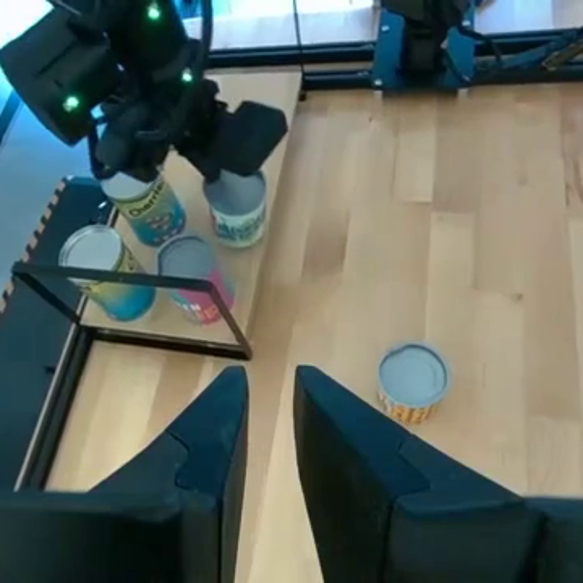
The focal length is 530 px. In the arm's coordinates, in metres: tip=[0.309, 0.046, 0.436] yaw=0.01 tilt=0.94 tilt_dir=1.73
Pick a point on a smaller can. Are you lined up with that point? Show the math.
Smaller can: at (413, 370)
Going straight down, the gripper lands at: (332, 576)
Error right in the image ≈ 0.097 m
Error up in the image ≈ 0.165 m
Image right, in the arm's axes = (cos(yaw), sin(yaw)) = (cos(0.01), sin(0.01)) = (1.000, 0.010)
Image up, in the arm's axes = (-sin(yaw), cos(yaw)) = (-0.010, 1.000)
Move = error right * image right + error up * image up = 0.097 * (1.000, 0.010) + 0.165 * (-0.010, 1.000) = (0.095, 0.166) m
Target = tip + move = (0.309, 0.046) + (0.095, 0.166) = (0.404, 0.212) m
Distance to move = sqrt(0.095^2 + 0.166^2) = 0.191 m
Lined up (within 0.02 m)? 0.191 >= 0.02, so no
